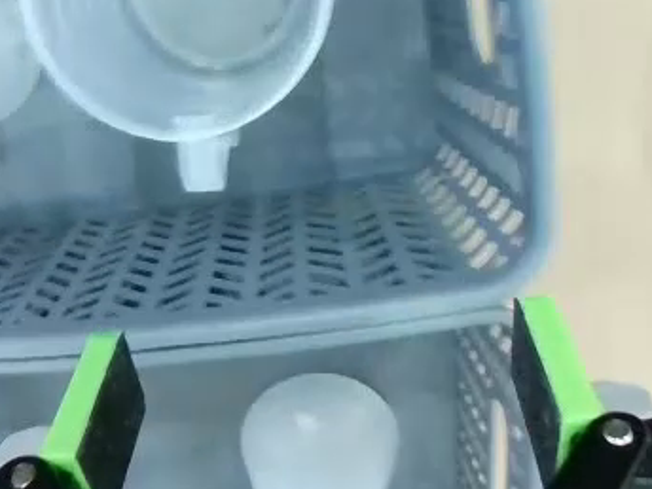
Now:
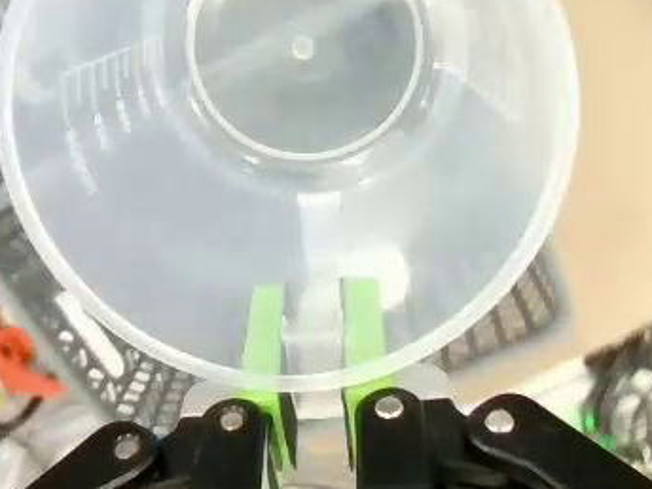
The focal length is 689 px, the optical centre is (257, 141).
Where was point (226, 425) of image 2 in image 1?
on the gripper
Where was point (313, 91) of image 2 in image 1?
out of view
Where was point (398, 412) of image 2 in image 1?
on the gripper
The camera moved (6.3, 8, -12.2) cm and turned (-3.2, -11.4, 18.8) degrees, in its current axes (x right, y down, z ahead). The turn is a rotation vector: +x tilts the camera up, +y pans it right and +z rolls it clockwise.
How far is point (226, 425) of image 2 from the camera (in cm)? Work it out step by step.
In image 1: it moves with the camera, so can't triangulate
Depth by eye ≈ 10.1 cm
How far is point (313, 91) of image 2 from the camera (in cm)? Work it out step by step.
In image 1: out of view, so can't triangulate
Depth by eye ≈ 19.4 cm
